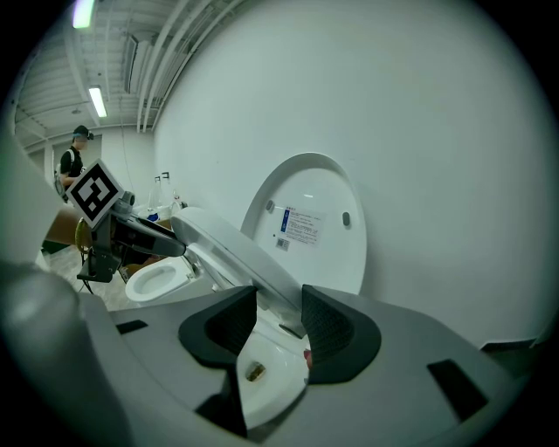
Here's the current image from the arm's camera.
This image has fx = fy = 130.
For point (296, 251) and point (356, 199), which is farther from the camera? point (296, 251)
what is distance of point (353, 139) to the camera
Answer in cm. ~35.0 centimeters
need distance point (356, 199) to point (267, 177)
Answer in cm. ~28.7 centimeters
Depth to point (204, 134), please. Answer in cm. ~83.7 centimeters
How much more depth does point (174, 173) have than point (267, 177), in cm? ~99.4 centimeters
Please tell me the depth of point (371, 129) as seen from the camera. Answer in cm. ~30.8 centimeters
